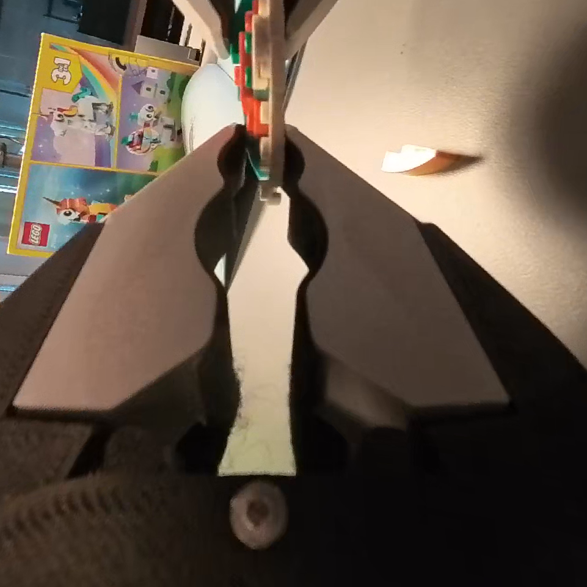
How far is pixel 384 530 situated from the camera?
0.186 feet

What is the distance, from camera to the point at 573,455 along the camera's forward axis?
67mm

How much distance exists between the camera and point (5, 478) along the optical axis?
6.1cm

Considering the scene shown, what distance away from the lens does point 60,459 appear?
0.063m

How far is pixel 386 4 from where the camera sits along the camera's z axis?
0.169 metres

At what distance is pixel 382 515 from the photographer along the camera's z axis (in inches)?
2.27

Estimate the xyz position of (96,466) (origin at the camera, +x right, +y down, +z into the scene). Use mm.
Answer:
(-24, 20, 65)

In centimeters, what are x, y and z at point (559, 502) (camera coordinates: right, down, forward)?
(2.9, 2.1, 6.4)

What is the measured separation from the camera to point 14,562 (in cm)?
5.2

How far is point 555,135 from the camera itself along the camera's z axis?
0.360ft

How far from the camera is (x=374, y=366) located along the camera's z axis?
7.4cm
